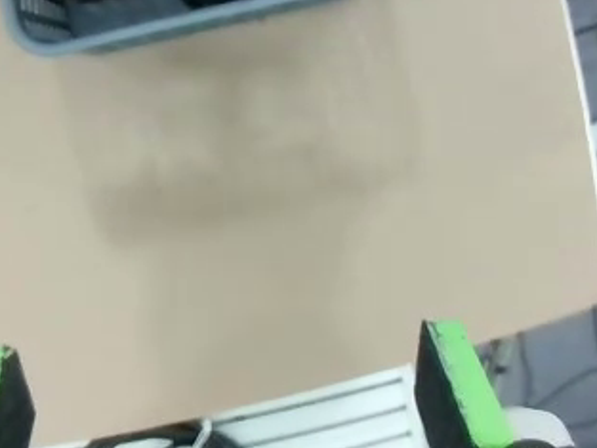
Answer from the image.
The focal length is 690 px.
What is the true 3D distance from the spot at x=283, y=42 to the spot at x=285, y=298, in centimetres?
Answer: 17.4 centimeters
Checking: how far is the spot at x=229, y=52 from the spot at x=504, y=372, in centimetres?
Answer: 123.7 centimeters
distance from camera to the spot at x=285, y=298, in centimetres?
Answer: 48.0 centimeters
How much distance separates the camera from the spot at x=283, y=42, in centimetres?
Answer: 45.2 centimeters
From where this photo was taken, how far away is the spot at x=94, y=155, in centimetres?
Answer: 44.8 centimeters
